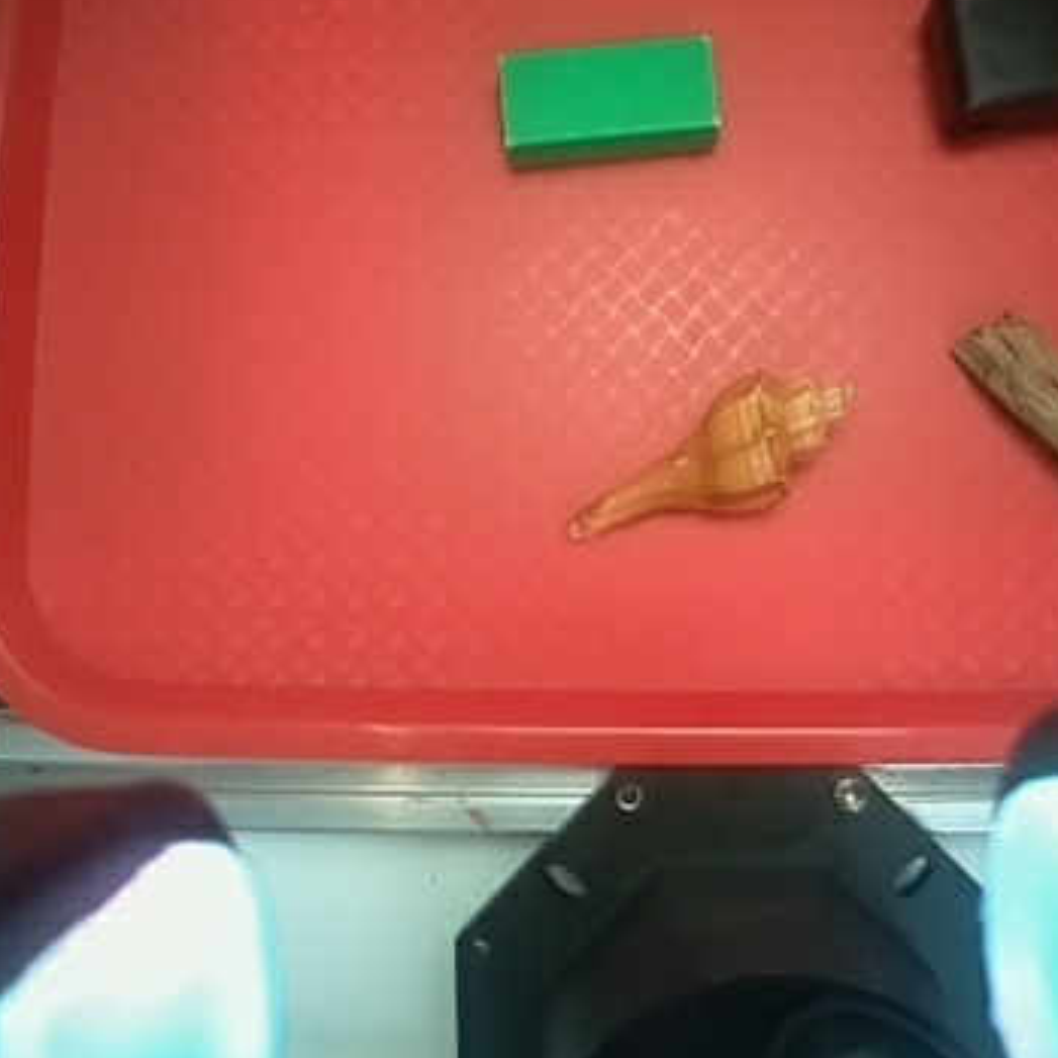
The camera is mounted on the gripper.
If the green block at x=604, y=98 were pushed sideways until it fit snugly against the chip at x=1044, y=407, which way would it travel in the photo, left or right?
Right.
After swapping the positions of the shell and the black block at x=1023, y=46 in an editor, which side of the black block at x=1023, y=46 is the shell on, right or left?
Right.
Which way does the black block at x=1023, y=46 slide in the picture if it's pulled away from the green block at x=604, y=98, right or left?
Right.
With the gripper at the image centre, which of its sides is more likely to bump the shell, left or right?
Right.
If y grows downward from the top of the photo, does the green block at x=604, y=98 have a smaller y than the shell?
Yes.
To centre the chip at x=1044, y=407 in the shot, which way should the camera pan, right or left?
Right.
